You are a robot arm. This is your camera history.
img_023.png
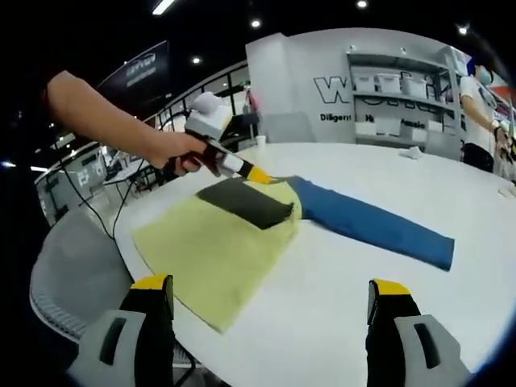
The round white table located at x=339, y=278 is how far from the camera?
18.4 centimetres

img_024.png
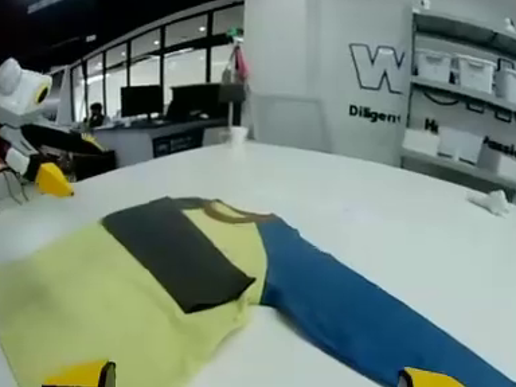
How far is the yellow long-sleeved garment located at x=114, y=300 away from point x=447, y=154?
234.2 centimetres

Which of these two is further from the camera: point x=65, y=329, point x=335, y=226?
point x=335, y=226

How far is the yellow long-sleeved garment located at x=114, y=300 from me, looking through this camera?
26.9 centimetres

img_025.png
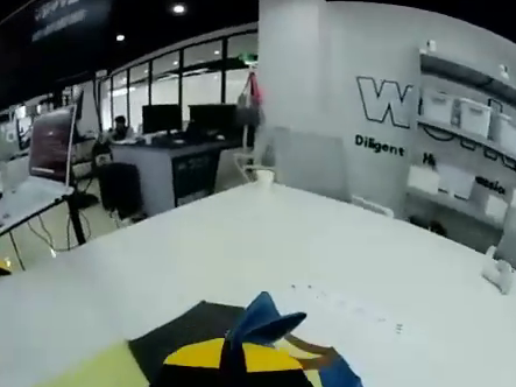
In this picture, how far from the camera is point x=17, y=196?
48.6 centimetres

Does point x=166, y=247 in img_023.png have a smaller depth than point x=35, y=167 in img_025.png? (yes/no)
yes

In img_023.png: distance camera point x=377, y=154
69.1 centimetres

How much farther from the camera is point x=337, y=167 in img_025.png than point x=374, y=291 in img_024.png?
100.7 centimetres

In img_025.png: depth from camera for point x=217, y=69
365.7 centimetres

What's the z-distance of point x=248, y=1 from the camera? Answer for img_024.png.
255.5 centimetres

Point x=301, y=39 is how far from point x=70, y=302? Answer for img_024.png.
277.8 centimetres

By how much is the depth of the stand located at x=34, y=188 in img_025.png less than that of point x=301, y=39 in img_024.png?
189.1 centimetres

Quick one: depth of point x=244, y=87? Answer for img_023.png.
325.8 centimetres

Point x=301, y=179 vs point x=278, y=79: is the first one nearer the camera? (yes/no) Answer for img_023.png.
yes

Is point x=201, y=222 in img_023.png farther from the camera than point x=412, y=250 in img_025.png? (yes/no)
no

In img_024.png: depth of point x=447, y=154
187.9 centimetres

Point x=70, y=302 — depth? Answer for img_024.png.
25.5 centimetres

